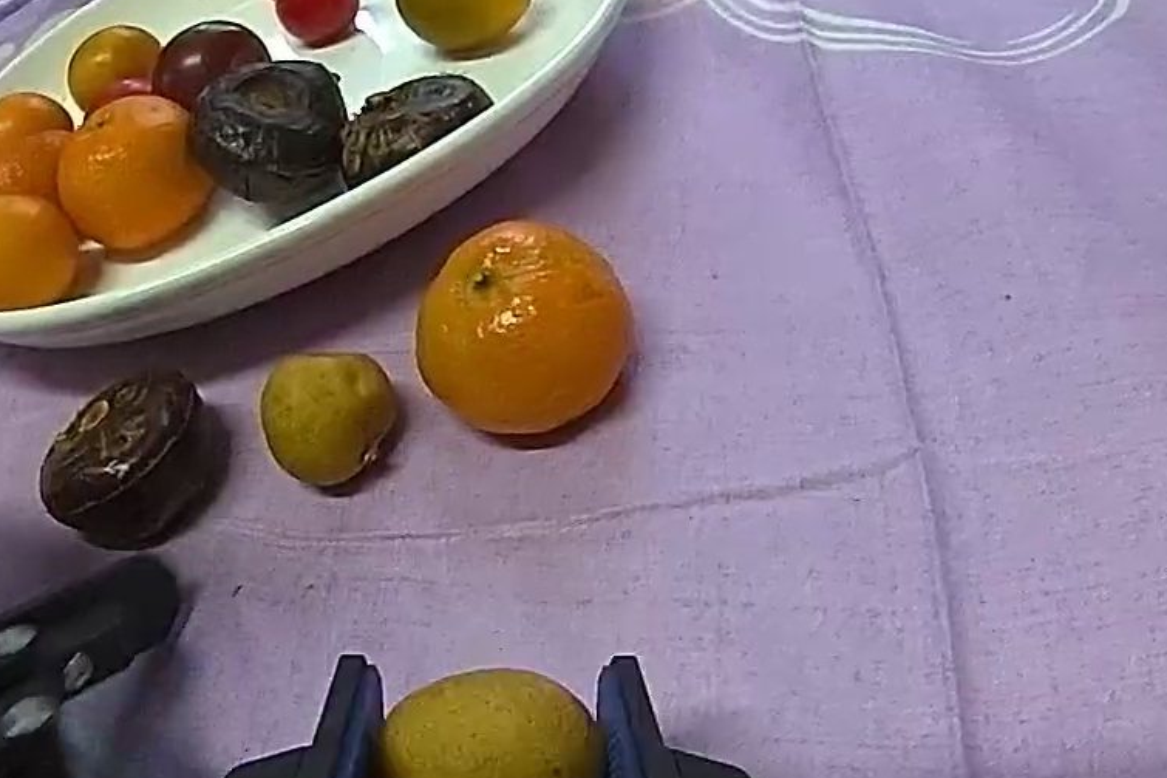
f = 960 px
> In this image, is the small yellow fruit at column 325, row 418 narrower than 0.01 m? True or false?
false
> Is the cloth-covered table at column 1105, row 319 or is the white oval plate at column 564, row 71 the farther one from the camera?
the white oval plate
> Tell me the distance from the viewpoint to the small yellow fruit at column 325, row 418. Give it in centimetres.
18.3 cm
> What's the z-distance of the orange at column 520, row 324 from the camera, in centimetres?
17.4 cm
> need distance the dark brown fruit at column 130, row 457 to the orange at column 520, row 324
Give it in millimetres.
84 mm
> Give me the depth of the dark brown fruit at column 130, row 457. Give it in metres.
0.186 m
